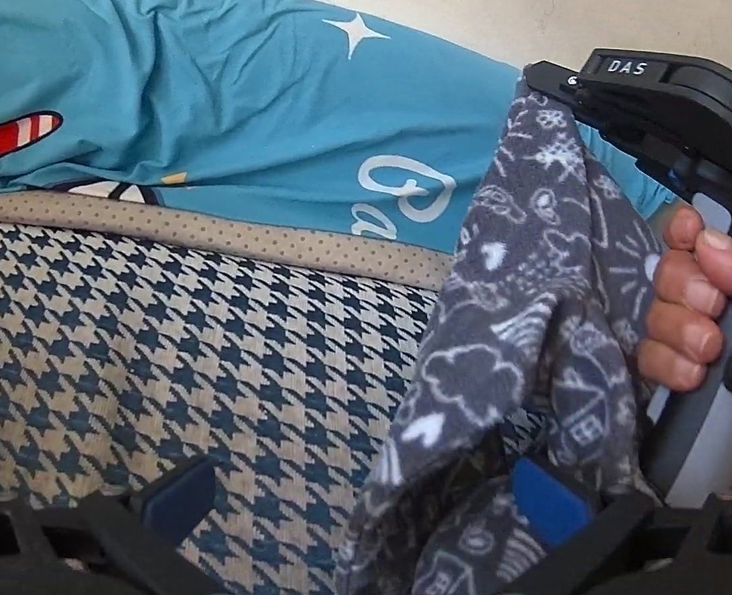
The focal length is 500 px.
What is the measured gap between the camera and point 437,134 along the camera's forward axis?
14.41 inches

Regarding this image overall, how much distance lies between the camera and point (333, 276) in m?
0.365

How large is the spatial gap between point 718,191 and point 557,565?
17.8 cm

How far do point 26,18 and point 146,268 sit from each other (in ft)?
0.753

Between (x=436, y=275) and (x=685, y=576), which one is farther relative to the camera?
(x=436, y=275)

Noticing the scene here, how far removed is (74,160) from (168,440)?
232 mm

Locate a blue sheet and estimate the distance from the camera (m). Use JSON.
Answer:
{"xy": [195, 87], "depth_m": 0.313}

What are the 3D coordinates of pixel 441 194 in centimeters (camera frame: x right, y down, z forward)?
(6.0, -8.3, 38.4)

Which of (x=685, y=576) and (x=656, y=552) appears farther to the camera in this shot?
(x=656, y=552)

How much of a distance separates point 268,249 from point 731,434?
303 millimetres

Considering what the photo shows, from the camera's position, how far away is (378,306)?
13.72 inches

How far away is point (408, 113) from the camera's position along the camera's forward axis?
35.5 cm

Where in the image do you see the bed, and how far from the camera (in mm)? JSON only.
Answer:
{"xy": [121, 313], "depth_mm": 265}

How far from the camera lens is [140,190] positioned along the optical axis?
32.1 centimetres

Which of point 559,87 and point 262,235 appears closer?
point 559,87

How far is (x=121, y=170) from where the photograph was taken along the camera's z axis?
1.067 ft

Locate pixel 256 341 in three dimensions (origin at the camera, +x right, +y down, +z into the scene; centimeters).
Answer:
(-6.5, 2.5, 28.8)

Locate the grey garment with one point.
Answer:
(525, 300)

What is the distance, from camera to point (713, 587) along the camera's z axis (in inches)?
1.95

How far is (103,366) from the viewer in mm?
233
